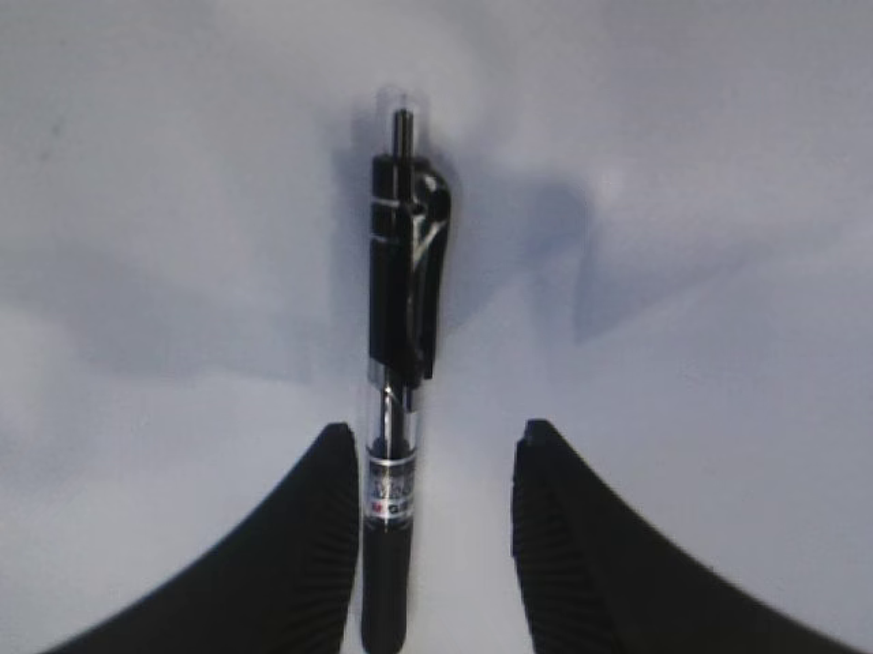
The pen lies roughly 1.9 inches from the fingertips.
